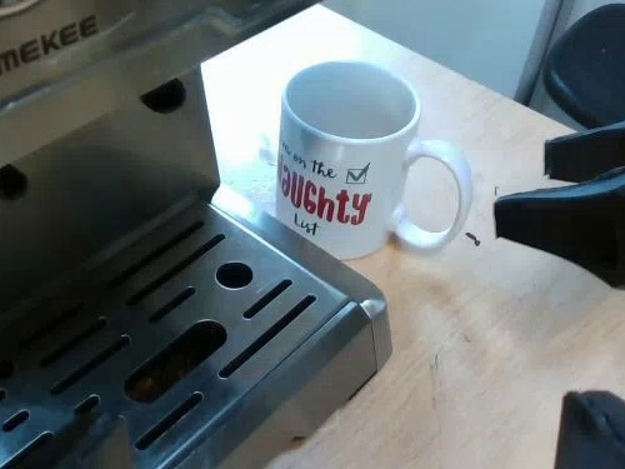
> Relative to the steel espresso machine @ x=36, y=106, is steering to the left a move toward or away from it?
Toward
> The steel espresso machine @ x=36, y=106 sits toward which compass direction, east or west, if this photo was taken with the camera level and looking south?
East
